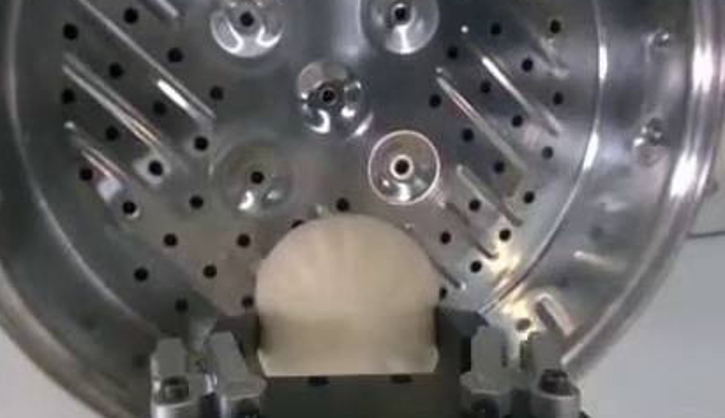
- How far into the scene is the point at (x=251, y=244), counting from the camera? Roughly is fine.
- 29 centimetres
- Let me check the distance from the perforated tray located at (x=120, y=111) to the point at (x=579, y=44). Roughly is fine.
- 23 centimetres
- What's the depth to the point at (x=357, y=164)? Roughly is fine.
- 29 centimetres
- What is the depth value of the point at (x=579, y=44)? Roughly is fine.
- 30 centimetres
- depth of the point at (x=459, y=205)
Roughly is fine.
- 31 centimetres
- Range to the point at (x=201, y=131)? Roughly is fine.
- 27 centimetres
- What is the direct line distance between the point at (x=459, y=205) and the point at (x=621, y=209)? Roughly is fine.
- 8 centimetres
